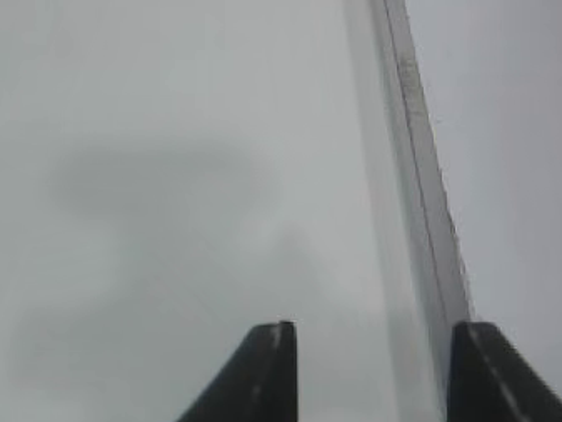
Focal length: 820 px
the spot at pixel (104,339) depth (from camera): 37 cm.
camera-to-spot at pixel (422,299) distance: 36 cm.
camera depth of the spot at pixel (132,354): 36 cm.
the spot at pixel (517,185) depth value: 38 cm.
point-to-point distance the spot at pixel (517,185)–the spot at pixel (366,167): 7 cm.
